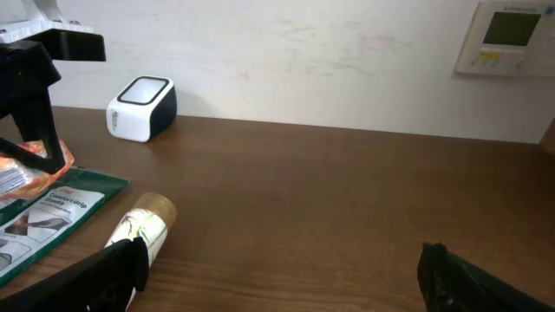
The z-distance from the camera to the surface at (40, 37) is 22.1 cm.
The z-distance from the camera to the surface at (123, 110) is 49.5 cm.
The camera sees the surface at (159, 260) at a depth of 29.3 cm.
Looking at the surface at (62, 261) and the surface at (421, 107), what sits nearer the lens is the surface at (62, 261).
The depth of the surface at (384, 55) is 55.0 cm.
